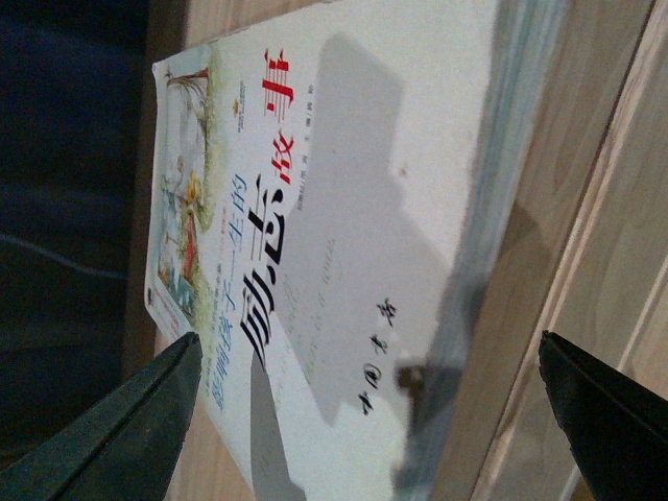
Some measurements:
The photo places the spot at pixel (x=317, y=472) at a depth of 10.1 cm.
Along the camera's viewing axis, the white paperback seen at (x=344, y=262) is 9.0 cm out.
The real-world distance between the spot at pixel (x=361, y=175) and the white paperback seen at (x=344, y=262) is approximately 1.9 cm.
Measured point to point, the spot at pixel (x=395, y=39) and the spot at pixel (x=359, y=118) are 1.6 cm apart.
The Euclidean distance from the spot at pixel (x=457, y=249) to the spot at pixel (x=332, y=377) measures 4.4 cm.
